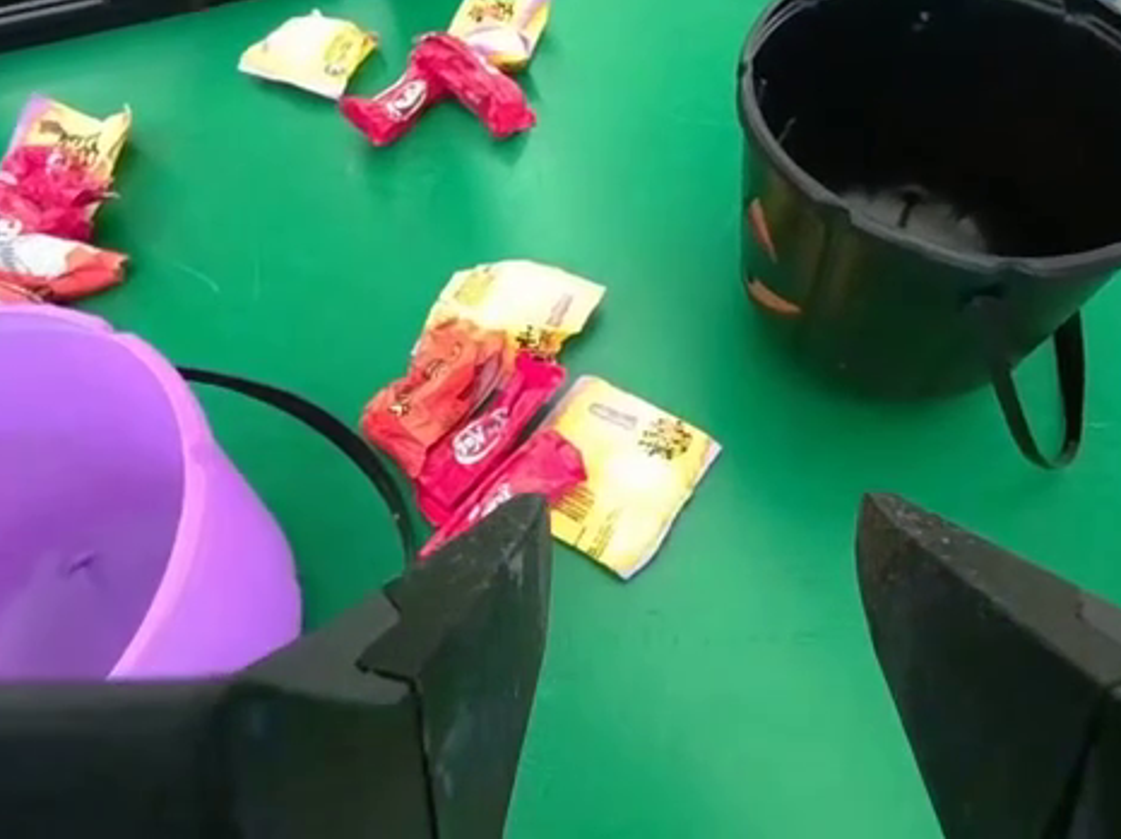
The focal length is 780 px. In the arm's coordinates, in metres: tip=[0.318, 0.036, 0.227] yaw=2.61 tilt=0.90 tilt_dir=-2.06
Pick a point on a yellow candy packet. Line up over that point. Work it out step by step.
Yellow candy packet: at (518, 296)
Spot straight below the gripper: (690, 748)
Gap right in the image ≈ -0.080 m
Gap up in the image ≈ 0.209 m
Image right, in the arm's axes = (cos(yaw), sin(yaw)) = (cos(2.61), sin(2.61)) = (-0.862, 0.507)
Image up, in the arm's axes = (-sin(yaw), cos(yaw)) = (-0.507, -0.862)
Move = gap right × image right + gap up × image up = -0.080 × (-0.862, 0.507) + 0.209 × (-0.507, -0.862) = (-0.037, -0.221) m
Goal = tip + move = (0.318, 0.036) + (-0.037, -0.221) = (0.281, -0.185) m
Distance to move = √((-0.037)² + (-0.221)²) = 0.224 m
Lined up to begin with (within 0.02 m)? 0.224 ≥ 0.02, so no
